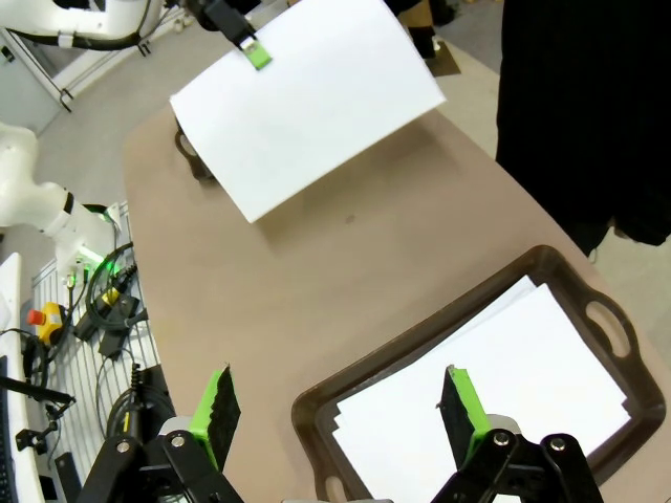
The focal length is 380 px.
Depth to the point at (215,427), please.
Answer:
11.1 cm
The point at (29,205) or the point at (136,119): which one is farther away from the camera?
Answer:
the point at (136,119)
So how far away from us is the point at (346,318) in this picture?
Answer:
48.7 cm
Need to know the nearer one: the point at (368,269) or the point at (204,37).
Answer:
the point at (368,269)
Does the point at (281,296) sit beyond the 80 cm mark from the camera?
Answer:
nope
